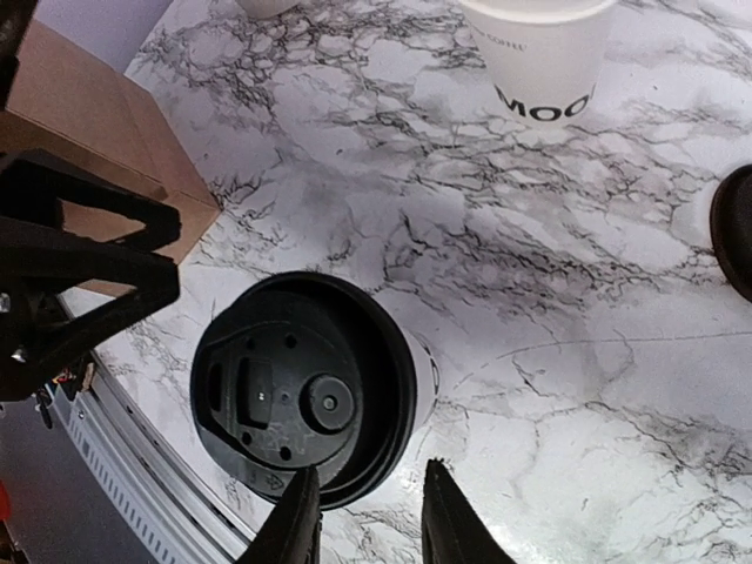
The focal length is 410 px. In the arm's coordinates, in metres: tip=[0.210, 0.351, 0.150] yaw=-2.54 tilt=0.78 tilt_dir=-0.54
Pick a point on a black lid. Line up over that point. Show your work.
Black lid: pixel (303, 373)
Where the gripper would land: (405, 461)
Error right in the image ≈ -0.028 m
Error up in the image ≈ 0.029 m
Image right, in the arm's axes = (cos(yaw), sin(yaw)) = (cos(-2.54), sin(-2.54)) = (-0.824, -0.566)
Image up, in the arm's axes = (-sin(yaw), cos(yaw)) = (0.566, -0.824)
Move = error right × image right + error up × image up = -0.028 × (-0.824, -0.566) + 0.029 × (0.566, -0.824) = (0.039, -0.008) m
Goal = tip + move = (0.210, 0.351) + (0.039, -0.008) = (0.249, 0.343) m
Distance to move = √(0.039² + (-0.008)²) = 0.040 m
Lined up already (within 0.02 m)? 0.040 ≥ 0.02, so no
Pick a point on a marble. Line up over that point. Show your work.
Marble: pixel (546, 257)
Where the gripper would land: (405, 461)
Error right in the image ≈ 0.056 m
Error up in the image ≈ 0.090 m
Image right, in the arm's axes = (cos(yaw), sin(yaw)) = (cos(-2.54), sin(-2.54)) = (-0.824, -0.566)
Image up, in the arm's axes = (-sin(yaw), cos(yaw)) = (0.566, -0.824)
Move = error right × image right + error up × image up = 0.056 × (-0.824, -0.566) + 0.090 × (0.566, -0.824) = (0.005, -0.106) m
Goal = tip + move = (0.210, 0.351) + (0.005, -0.106) = (0.215, 0.245) m
Distance to move = √(0.005² + (-0.106)²) = 0.106 m
Lined up already (within 0.02 m)? 0.106 ≥ 0.02, so no
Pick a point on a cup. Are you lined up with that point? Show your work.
Cup: pixel (542, 47)
Where the gripper would land: (405, 461)
Error right in the image ≈ 0.067 m
Error up in the image ≈ 0.161 m
Image right, in the arm's axes = (cos(yaw), sin(yaw)) = (cos(-2.54), sin(-2.54)) = (-0.824, -0.566)
Image up, in the arm's axes = (-sin(yaw), cos(yaw)) = (0.566, -0.824)
Move = error right × image right + error up × image up = 0.067 × (-0.824, -0.566) + 0.161 × (0.566, -0.824) = (0.036, -0.171) m
Goal = tip + move = (0.210, 0.351) + (0.036, -0.171) = (0.246, 0.180) m
Distance to move = √(0.036² + (-0.171)²) = 0.175 m
Lined up (within 0.02 m)? 0.175 ≥ 0.02, so no
